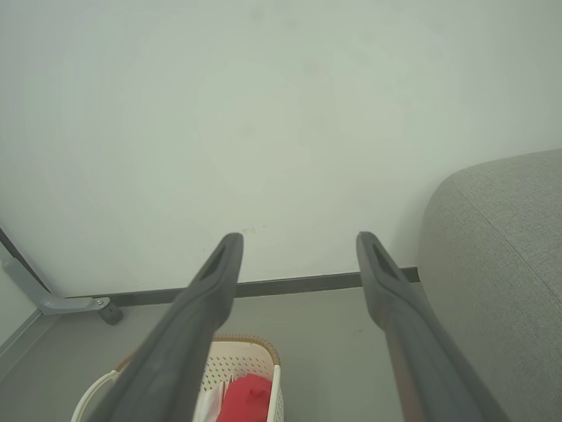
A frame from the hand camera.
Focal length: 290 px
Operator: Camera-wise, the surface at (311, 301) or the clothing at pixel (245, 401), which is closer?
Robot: I'd say the clothing at pixel (245, 401).
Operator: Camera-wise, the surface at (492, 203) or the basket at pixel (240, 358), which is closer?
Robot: I'd say the surface at (492, 203).
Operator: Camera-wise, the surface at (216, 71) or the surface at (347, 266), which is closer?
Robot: I'd say the surface at (216, 71).
